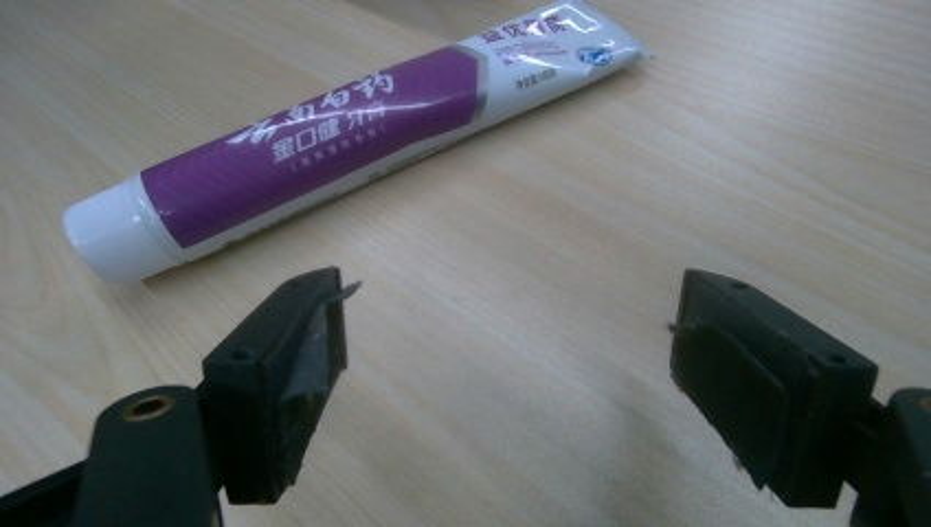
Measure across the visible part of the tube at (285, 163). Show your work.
Physical size: about 19.2 cm
Edge pixels: (80, 252), (613, 24)
Size in the image = sqrt((613 - 80)^2 + (252 - 24)^2) = 580 px
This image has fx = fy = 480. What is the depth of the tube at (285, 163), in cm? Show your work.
Depth = focal length * physical size / size in the image = 480 * 19.2 / 580 = 15.9 cm
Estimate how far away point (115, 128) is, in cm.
19.7
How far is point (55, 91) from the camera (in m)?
0.214
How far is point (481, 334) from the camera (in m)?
0.135
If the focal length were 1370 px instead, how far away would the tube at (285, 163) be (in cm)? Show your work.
Depth = focal length * physical size / size in the image = 1370 * 19.2 / 580 = 45.4 cm
